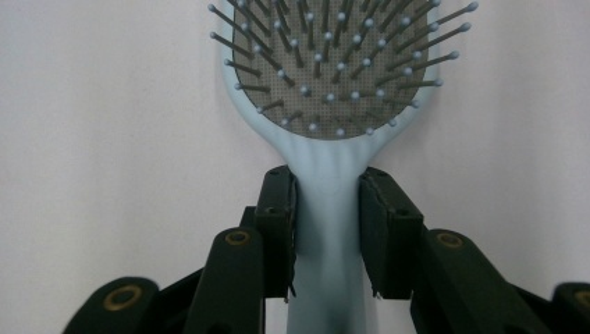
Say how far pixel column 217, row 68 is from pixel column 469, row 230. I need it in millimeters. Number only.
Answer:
110
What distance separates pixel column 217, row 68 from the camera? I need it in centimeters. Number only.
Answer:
11.3
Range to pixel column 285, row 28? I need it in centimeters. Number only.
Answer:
7.6
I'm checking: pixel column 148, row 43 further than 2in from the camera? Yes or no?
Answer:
yes
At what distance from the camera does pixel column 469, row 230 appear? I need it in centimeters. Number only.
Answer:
10.8
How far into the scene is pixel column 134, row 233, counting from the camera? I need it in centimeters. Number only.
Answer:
11.2
